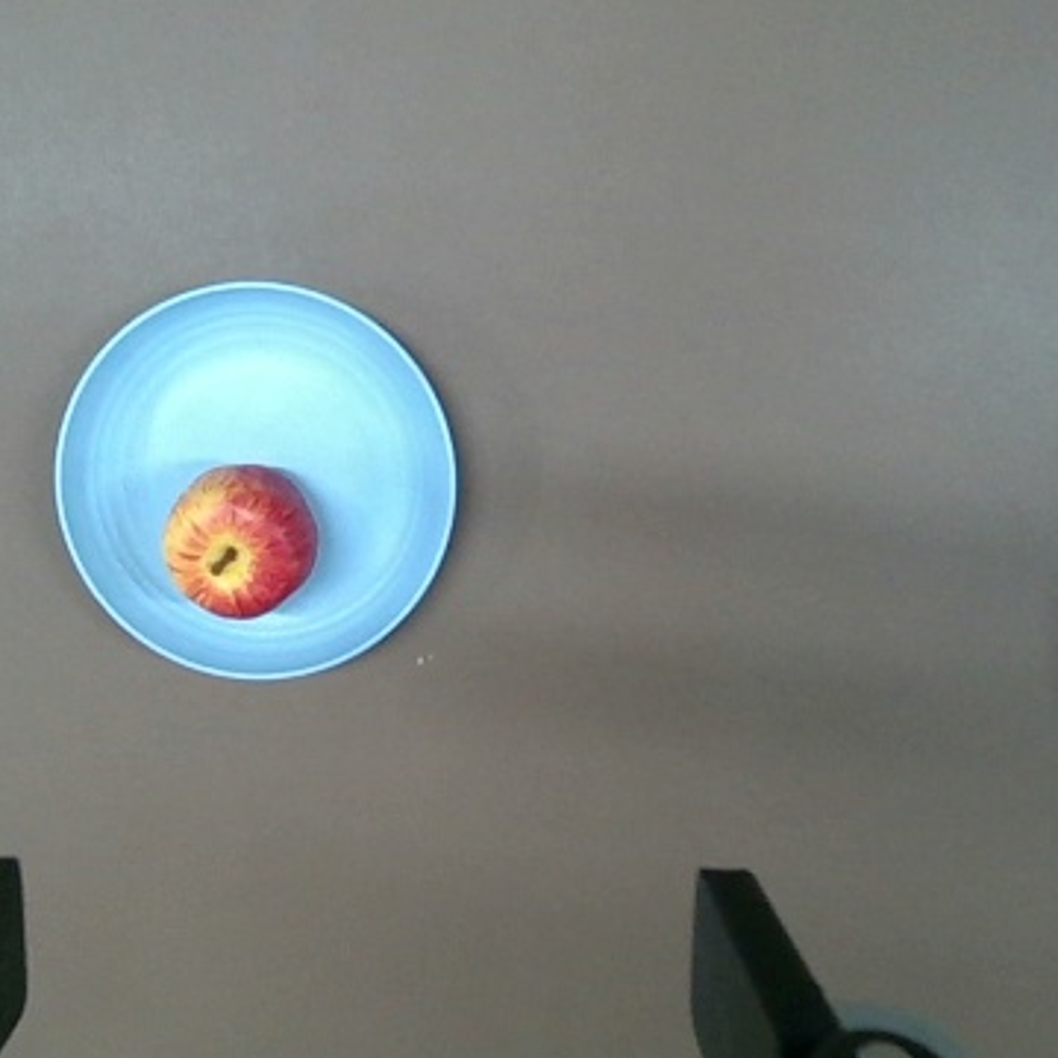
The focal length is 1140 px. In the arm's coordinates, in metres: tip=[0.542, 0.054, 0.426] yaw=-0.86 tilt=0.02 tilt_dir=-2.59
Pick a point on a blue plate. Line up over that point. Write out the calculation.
Blue plate: pixel (336, 418)
Going straight down, the gripper lands at: (415, 538)
Error right in the picture ≈ -0.039 m
Error up in the picture ≈ 0.061 m
Picture right, in the arm's axes = (cos(yaw), sin(yaw)) = (cos(-0.86), sin(-0.86)) = (0.652, -0.758)
Picture up, in the arm's axes = (-sin(yaw), cos(yaw)) = (0.758, 0.652)
Move = error right × picture right + error up × picture up = -0.039 × (0.652, -0.758) + 0.061 × (0.758, 0.652) = (0.021, 0.069) m
Target = tip + move = (0.542, 0.054) + (0.021, 0.069) = (0.563, 0.123) m
Length of the move = √(0.021² + 0.069²) = 0.072 m
Lined up already (within 0.02 m)? 0.072 ≥ 0.02, so no
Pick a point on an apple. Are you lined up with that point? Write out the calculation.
Apple: pixel (242, 545)
Going straight down, the gripper lands at: (415, 538)
Error right in the picture ≈ -0.079 m
Error up in the picture ≈ 0.005 m
Picture right, in the arm's axes = (cos(yaw), sin(yaw)) = (cos(-0.86), sin(-0.86)) = (0.652, -0.758)
Picture up, in the arm's axes = (-sin(yaw), cos(yaw)) = (0.758, 0.652)
Move = error right × picture right + error up × picture up = -0.079 × (0.652, -0.758) + 0.005 × (0.758, 0.652) = (-0.048, 0.063) m
Target = tip + move = (0.542, 0.054) + (-0.048, 0.063) = (0.494, 0.117) m
Length of the move = √((-0.048)² + 0.063²) = 0.079 m
Lined up (within 0.02 m)? 0.079 ≥ 0.02, so no
